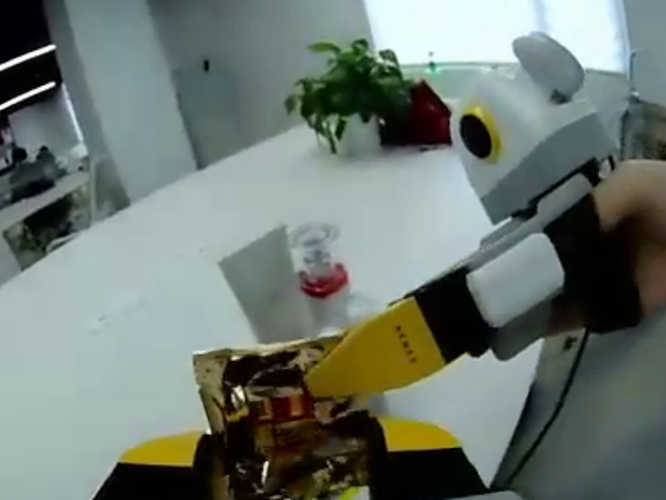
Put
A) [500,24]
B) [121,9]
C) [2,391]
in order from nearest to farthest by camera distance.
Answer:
[2,391] → [500,24] → [121,9]

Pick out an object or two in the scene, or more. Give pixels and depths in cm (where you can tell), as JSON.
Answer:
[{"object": "white table", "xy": [61, 361], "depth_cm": 42.2}, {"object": "clear bottle", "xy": [317, 257]}, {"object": "potted plant", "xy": [351, 93], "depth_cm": 90.0}, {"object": "crinkled gold foil sachet", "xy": [279, 437], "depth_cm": 11.8}]

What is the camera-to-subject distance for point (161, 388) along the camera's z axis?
0.370 m

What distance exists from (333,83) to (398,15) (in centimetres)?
167.3

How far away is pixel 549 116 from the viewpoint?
125mm

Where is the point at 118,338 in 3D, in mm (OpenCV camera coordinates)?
(-326, 137, 463)

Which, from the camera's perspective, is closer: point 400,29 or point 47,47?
point 400,29

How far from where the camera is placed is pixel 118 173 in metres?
2.442

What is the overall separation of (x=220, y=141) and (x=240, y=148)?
270 millimetres

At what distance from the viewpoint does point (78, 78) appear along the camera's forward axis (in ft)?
6.821

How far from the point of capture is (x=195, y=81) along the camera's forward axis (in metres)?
3.186

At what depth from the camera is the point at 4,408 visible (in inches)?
12.89

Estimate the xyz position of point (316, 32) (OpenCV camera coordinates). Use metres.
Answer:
(-0.063, -1.666, 2.373)

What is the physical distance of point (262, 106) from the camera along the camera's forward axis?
2.987 meters

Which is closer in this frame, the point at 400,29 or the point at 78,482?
the point at 78,482

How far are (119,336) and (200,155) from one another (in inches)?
142.05

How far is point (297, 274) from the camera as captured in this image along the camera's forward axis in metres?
0.295

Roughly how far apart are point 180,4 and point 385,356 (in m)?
3.981
